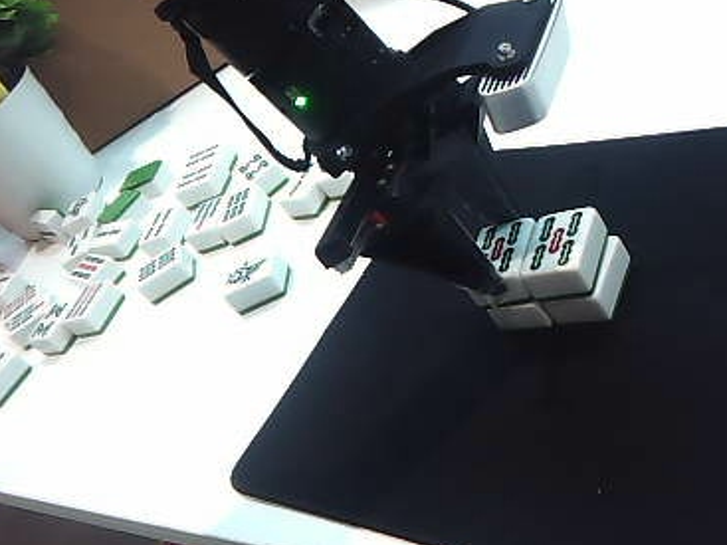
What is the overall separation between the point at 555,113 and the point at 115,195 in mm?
549

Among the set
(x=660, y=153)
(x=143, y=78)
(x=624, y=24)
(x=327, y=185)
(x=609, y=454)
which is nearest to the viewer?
(x=609, y=454)

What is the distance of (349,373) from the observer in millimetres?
553

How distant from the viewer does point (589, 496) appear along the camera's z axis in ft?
1.276

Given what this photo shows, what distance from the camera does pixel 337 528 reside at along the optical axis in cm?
47.2

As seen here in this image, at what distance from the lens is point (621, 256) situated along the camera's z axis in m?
0.462

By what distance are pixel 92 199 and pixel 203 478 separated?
0.529 metres

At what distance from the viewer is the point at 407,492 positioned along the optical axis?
1.500 ft

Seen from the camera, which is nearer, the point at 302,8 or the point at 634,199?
the point at 302,8

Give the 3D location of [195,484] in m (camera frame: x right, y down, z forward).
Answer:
(-0.105, 0.133, 0.570)

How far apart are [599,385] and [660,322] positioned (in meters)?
0.045

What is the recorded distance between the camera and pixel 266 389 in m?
0.599

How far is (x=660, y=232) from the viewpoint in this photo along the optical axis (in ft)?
1.574

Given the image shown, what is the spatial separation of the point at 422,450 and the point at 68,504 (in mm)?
297

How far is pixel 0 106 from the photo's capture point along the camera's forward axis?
0.968 metres

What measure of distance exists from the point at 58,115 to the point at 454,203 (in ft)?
2.271

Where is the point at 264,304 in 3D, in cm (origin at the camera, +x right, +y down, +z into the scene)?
(-7.3, 2.4, 67.6)

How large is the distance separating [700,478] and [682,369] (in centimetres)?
6.1

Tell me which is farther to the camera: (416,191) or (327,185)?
(327,185)

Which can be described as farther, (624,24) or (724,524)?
(624,24)

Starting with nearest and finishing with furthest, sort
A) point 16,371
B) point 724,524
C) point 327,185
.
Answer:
point 724,524 < point 327,185 < point 16,371

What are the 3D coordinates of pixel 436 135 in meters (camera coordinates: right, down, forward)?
(0.036, -0.067, 0.445)

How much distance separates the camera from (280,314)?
0.653 m
